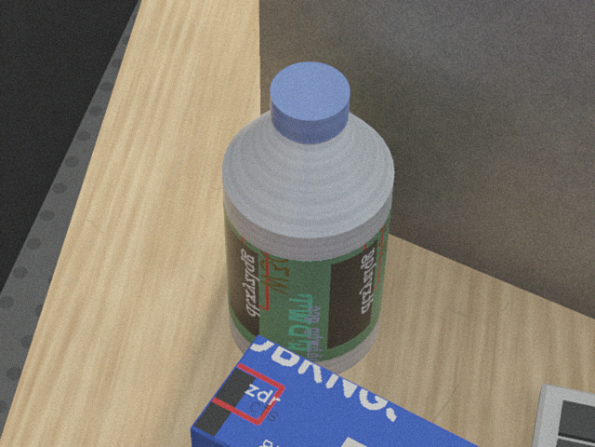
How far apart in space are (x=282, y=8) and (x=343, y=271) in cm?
11.7

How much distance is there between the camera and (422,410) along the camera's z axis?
0.631m

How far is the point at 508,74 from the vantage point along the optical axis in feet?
1.886

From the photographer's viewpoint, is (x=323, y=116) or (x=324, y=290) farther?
(x=324, y=290)

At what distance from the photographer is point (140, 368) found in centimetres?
64.3

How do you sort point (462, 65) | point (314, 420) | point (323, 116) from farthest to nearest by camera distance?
point (462, 65) > point (323, 116) > point (314, 420)

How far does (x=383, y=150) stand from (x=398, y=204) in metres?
0.095

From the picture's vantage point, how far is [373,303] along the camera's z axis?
61.9 centimetres

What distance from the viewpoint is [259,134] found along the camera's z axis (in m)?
0.561

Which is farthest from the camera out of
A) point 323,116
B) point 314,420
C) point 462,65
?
point 462,65

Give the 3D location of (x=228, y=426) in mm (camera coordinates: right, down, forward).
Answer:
(-20, 58, 417)

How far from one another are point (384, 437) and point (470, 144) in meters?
0.227

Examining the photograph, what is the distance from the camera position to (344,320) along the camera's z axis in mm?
609

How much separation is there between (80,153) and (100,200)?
892 millimetres

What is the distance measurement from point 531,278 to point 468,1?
0.520 ft

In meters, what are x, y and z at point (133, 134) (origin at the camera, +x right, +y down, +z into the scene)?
(-0.082, -0.045, 0.727)

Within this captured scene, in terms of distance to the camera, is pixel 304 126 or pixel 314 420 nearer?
pixel 314 420

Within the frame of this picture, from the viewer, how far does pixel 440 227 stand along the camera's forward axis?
0.668 m

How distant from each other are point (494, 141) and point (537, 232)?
0.176ft

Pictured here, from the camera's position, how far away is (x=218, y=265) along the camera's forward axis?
0.678 meters

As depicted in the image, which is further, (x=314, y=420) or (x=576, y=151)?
(x=576, y=151)

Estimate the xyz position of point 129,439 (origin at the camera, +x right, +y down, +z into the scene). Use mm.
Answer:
(-72, 92, 621)

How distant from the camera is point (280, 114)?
538mm
